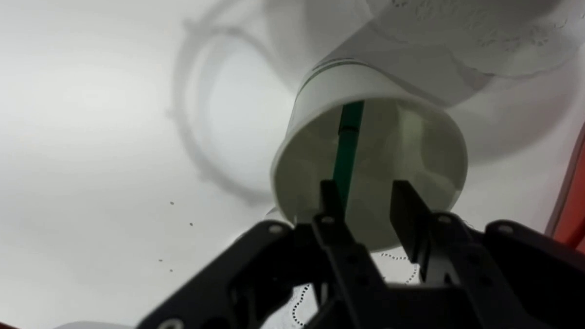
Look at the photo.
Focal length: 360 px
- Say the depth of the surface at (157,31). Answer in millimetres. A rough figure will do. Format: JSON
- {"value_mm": 228}
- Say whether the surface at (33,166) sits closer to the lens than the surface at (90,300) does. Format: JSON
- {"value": true}
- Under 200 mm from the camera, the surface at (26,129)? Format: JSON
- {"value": false}
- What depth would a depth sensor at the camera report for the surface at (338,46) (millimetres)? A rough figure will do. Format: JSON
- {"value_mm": 235}
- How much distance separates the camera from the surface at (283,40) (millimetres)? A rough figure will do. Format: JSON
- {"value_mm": 232}
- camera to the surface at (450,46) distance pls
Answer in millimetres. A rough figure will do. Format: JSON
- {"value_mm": 237}
